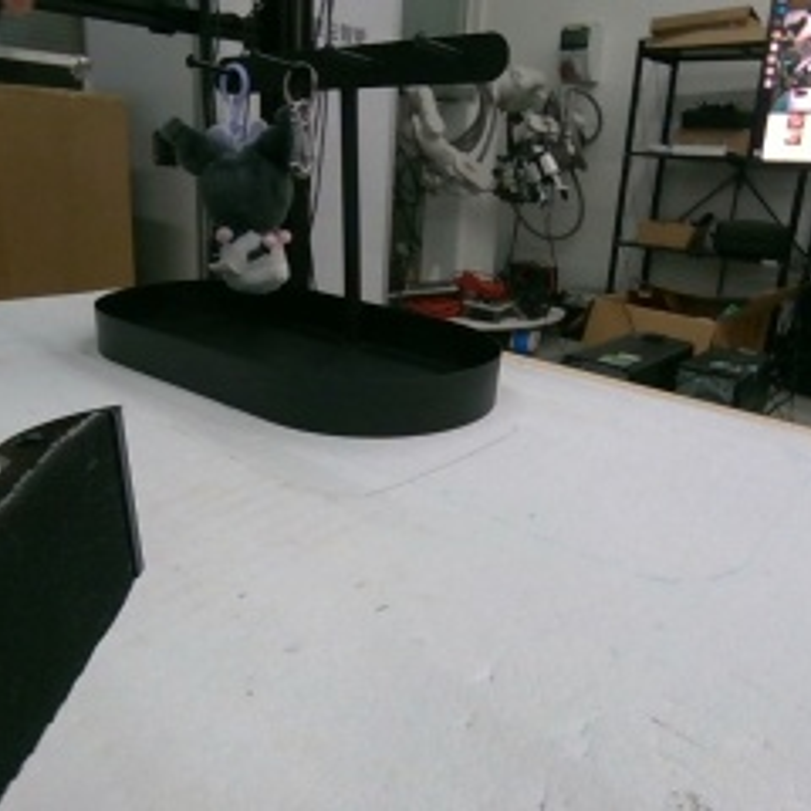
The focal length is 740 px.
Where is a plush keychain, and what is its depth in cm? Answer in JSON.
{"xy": [238, 157], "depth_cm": 51.0}
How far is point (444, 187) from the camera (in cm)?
298.1
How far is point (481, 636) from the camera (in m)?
0.219
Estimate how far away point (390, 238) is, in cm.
267.0
